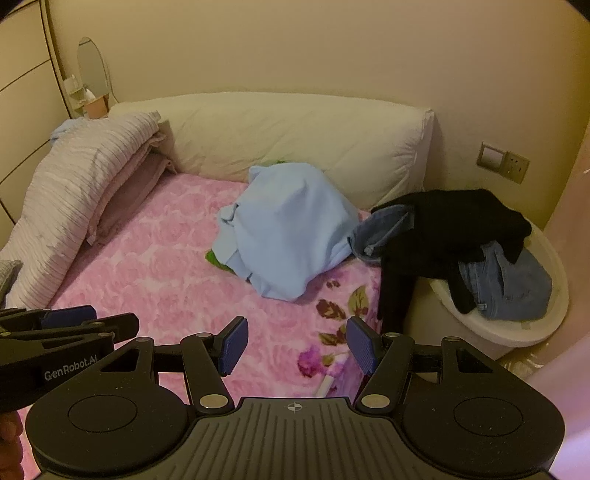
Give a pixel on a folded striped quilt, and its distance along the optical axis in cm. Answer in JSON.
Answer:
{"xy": [77, 177], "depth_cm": 64.0}

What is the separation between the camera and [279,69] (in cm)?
75.6

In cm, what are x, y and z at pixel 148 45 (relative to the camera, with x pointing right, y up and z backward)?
(-67.5, 96.8, -84.4)

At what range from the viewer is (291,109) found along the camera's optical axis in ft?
2.33

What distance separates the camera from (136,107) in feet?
3.02

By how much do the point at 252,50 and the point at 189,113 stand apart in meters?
0.31

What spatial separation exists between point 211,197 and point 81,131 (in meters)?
0.71

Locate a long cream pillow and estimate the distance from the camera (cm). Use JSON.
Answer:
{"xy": [295, 136], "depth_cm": 72.2}

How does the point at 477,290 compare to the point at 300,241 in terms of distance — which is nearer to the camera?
the point at 477,290

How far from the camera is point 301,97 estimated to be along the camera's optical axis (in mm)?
711

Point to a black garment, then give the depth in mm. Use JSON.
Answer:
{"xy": [442, 236], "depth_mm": 500}

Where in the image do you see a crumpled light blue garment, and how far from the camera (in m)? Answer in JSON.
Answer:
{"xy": [288, 229], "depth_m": 0.575}

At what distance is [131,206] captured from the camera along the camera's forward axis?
2.655 feet

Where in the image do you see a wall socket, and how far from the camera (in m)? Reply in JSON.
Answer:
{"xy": [506, 161], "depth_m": 0.661}

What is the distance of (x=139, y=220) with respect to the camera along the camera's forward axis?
0.81 meters

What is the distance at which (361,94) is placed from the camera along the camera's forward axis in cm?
72.4

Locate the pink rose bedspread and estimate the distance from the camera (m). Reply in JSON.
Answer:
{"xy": [155, 280], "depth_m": 0.640}

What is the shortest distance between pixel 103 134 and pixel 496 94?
49.37 inches

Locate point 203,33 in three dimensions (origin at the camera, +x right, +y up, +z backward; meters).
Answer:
(-0.345, 0.836, -0.732)

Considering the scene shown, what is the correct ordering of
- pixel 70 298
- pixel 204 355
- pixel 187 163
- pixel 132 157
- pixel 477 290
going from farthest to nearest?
pixel 187 163 → pixel 132 157 → pixel 70 298 → pixel 477 290 → pixel 204 355

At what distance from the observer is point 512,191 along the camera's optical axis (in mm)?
716

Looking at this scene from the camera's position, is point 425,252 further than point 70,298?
No

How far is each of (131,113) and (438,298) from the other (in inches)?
42.20
